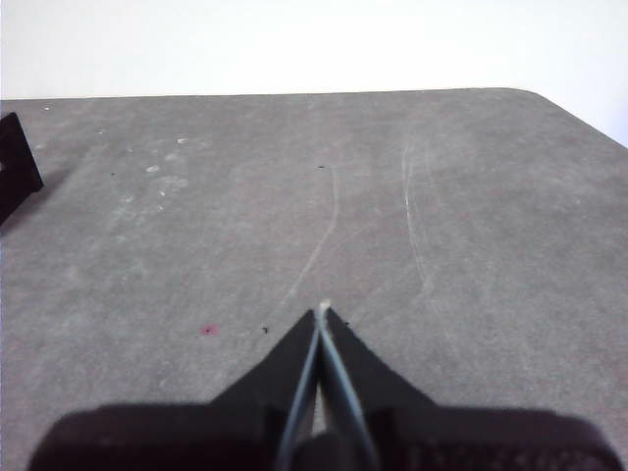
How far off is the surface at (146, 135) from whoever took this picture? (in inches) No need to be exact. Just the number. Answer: 22
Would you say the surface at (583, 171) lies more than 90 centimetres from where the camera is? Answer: No.
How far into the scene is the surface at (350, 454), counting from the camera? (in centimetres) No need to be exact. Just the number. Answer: 8
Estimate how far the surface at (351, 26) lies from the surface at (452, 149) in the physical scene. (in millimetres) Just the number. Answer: 274
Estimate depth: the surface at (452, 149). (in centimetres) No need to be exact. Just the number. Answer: 53
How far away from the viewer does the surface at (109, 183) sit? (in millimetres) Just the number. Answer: 450
